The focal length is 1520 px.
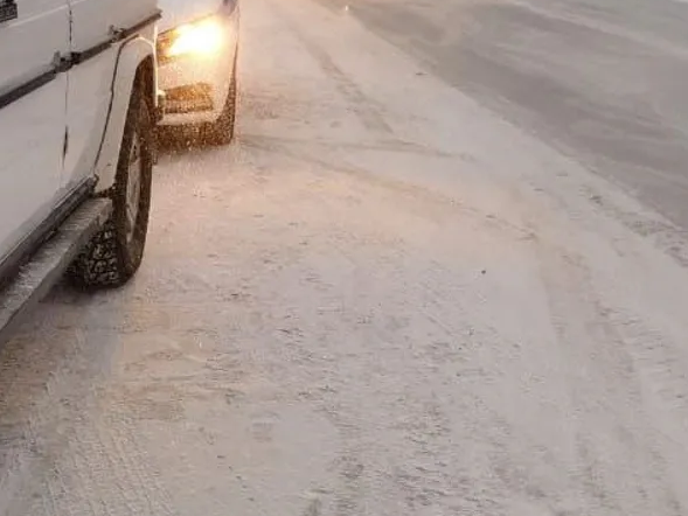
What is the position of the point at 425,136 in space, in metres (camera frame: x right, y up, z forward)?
(0.56, 0.84, 10.46)

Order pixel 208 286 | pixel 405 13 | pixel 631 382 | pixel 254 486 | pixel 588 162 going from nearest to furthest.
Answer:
pixel 254 486 → pixel 631 382 → pixel 208 286 → pixel 588 162 → pixel 405 13

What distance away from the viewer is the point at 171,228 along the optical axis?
746 centimetres

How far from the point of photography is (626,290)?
6.45 meters

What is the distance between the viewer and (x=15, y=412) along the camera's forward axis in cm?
479

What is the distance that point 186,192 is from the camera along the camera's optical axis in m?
8.38

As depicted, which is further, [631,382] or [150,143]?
[150,143]

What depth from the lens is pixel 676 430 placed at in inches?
188

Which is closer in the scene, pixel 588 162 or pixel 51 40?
pixel 51 40

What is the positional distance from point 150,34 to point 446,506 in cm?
306

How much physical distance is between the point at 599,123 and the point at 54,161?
7.13 metres

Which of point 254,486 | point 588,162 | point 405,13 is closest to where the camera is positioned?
point 254,486

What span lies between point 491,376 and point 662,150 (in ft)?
17.1

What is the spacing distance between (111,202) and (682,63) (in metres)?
10.6

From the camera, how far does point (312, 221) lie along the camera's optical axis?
7.65 meters

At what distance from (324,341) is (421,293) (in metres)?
0.83

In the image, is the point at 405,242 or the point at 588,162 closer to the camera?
the point at 405,242

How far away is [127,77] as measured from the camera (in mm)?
5908

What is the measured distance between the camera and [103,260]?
20.1 ft

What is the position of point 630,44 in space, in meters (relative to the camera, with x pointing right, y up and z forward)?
(3.20, 2.39, 17.09)

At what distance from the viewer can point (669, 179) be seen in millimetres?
9037

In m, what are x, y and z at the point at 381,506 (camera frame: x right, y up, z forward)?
(0.10, -0.66, 4.12)

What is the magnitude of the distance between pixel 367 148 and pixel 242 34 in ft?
26.4
